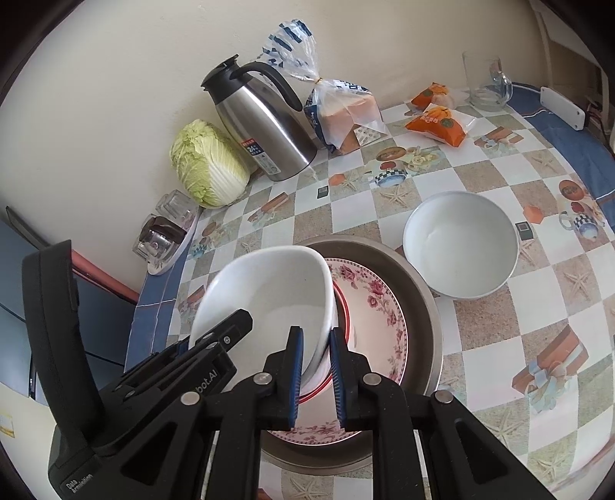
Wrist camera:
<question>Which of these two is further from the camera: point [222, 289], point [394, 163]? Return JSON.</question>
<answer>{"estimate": "point [394, 163]"}</answer>
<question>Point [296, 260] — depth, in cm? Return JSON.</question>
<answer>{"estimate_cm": 17.1}</answer>
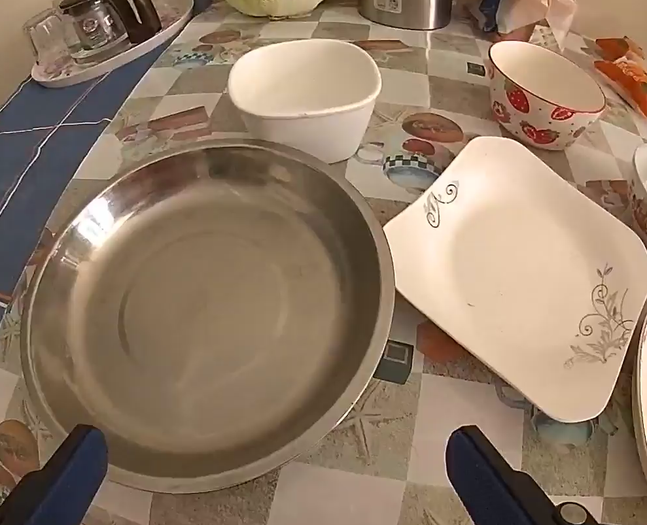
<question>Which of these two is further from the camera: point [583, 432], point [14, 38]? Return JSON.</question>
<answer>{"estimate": "point [14, 38]"}</answer>
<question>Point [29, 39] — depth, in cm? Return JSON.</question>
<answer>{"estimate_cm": 41.4}</answer>
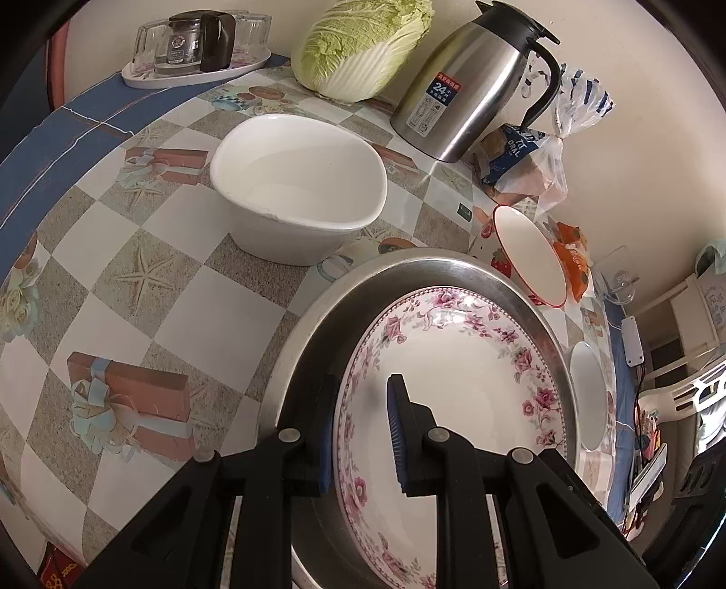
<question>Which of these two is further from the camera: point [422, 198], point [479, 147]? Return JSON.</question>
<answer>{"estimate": "point [479, 147]"}</answer>
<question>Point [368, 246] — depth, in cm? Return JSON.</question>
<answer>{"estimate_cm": 22.5}</answer>
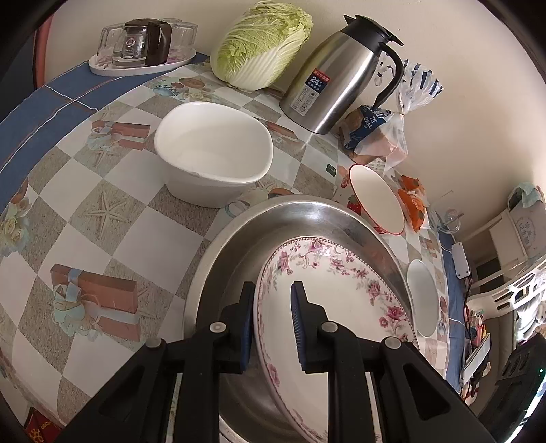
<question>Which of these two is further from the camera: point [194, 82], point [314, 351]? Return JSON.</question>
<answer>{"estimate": "point [194, 82]"}</answer>
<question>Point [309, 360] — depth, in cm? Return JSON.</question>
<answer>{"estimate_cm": 6.7}</answer>
